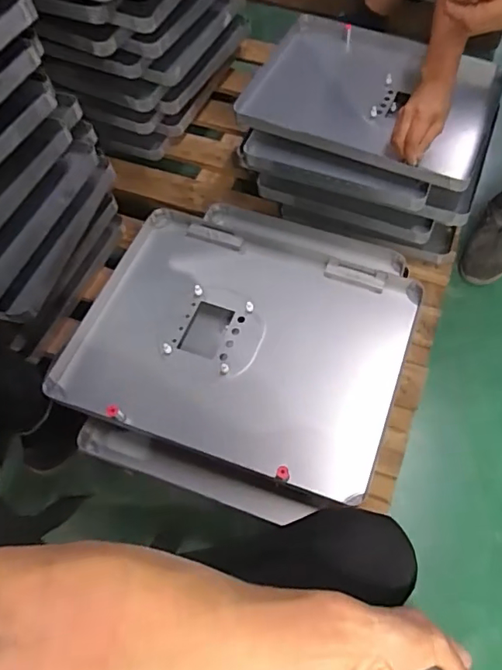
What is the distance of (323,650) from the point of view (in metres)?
0.353

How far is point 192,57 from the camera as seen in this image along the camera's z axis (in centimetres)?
109.3

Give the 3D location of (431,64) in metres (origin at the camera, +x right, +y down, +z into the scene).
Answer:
(0.308, -0.458, 0.825)

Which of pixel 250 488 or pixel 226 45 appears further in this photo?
pixel 226 45

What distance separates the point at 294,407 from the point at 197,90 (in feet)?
2.592

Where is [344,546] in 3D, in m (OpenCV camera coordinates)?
(0.083, 0.185, 0.437)

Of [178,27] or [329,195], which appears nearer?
[329,195]

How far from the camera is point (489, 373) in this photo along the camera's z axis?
3.169 ft

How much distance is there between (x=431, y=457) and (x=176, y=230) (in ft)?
1.972

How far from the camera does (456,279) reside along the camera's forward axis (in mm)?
1068

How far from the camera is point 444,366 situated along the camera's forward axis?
0.974 meters

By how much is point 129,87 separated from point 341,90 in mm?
428

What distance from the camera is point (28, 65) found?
2.494ft

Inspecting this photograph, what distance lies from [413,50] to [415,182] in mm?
336

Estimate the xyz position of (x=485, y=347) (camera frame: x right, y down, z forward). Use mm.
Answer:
(486, 26, 997)

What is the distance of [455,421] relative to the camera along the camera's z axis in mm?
916

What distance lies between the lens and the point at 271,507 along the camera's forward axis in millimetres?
647

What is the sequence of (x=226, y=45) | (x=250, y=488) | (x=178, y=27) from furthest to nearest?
(x=226, y=45) → (x=178, y=27) → (x=250, y=488)

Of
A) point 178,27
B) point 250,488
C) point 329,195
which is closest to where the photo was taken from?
point 250,488

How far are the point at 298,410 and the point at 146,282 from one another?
0.313 meters

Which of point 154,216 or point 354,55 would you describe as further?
point 354,55

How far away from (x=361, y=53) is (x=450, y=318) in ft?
1.941

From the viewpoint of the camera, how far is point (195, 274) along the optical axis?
810 millimetres
